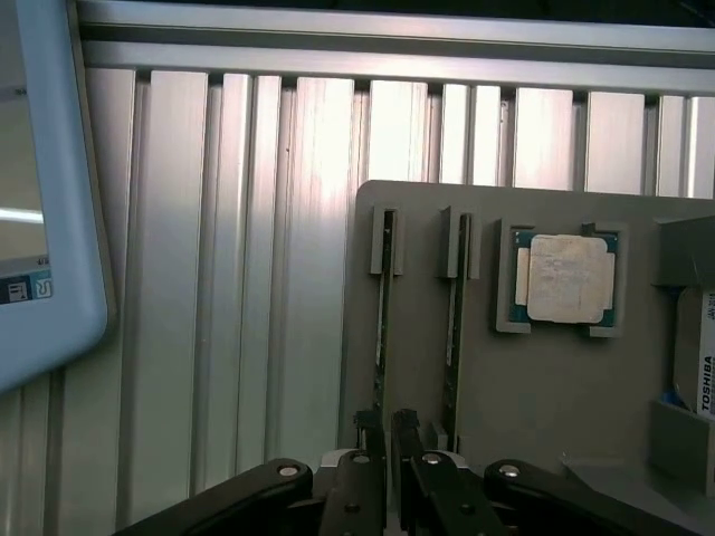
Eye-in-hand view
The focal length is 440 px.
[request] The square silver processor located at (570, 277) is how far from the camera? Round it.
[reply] ~0.22 meters.
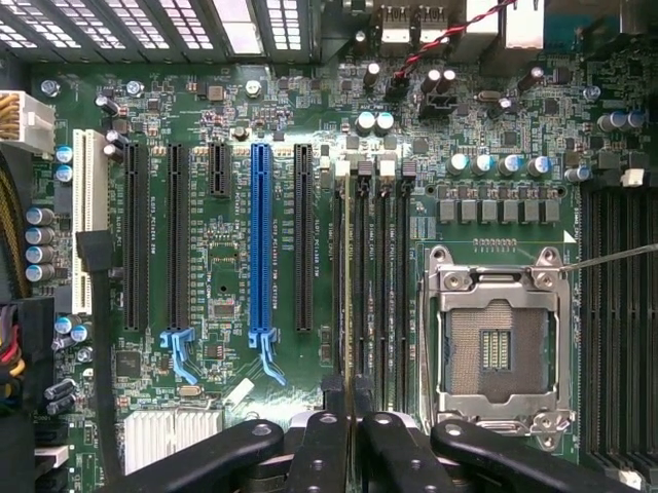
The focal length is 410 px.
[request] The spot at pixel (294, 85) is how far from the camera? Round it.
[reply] ~0.20 meters.
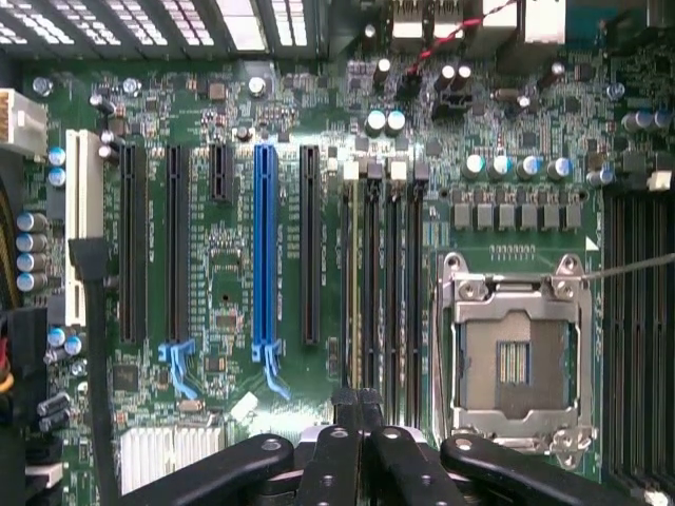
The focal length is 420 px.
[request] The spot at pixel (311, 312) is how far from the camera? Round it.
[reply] ~0.19 meters.
